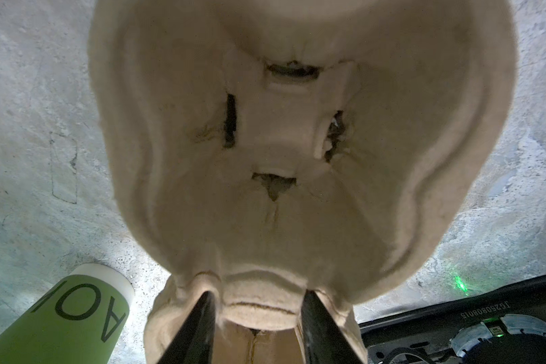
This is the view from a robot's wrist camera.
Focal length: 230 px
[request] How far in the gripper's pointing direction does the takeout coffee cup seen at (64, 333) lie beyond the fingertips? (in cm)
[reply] Roughly 3.5cm.
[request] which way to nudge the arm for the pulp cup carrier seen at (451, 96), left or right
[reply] From what I can see, right.
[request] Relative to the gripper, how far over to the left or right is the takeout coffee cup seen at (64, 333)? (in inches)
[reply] For the takeout coffee cup seen at (64, 333): 5.2in to the left.
